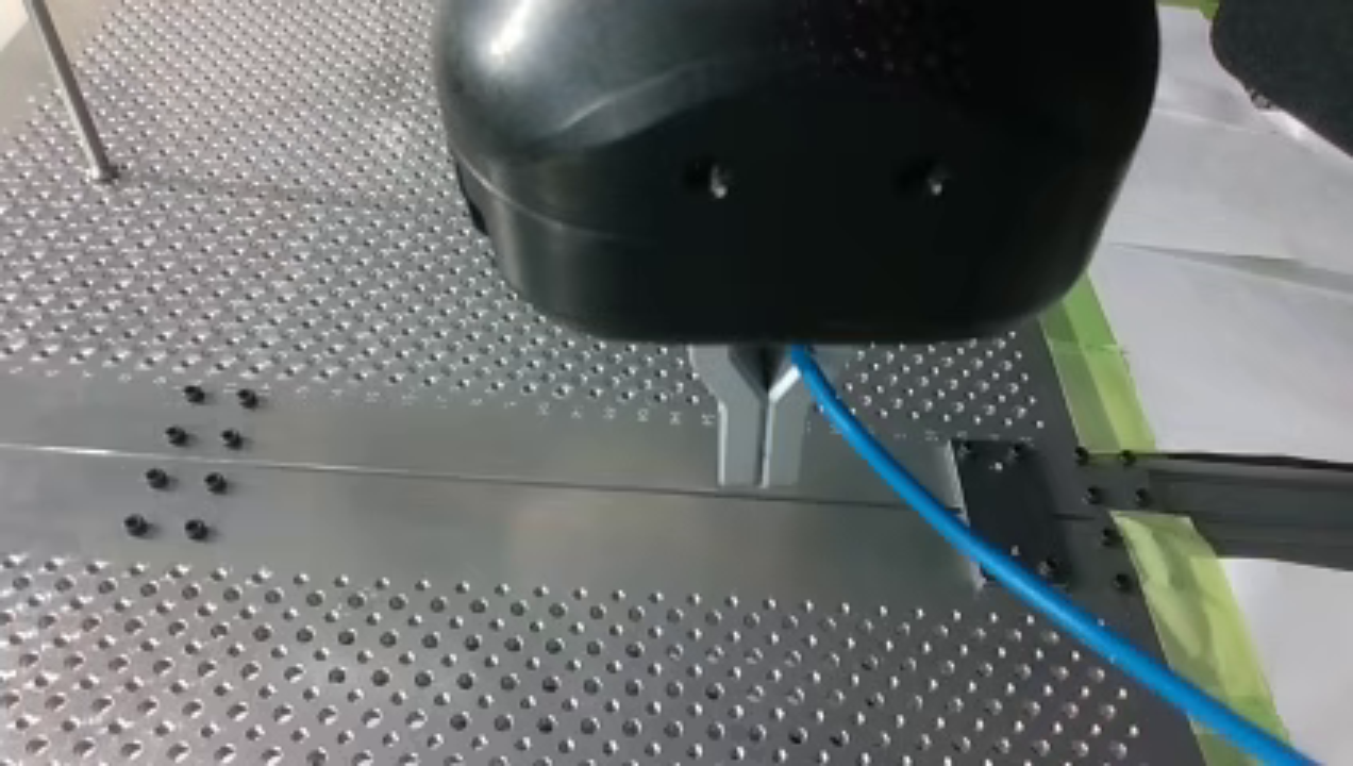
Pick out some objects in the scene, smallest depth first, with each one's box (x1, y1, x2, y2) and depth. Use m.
- green tape: [1114, 511, 1286, 766], 0.528 m
- black metal bracket: [951, 440, 1072, 587], 0.570 m
- green tape: [1040, 278, 1155, 453], 0.652 m
- metal rod: [26, 0, 115, 182], 0.666 m

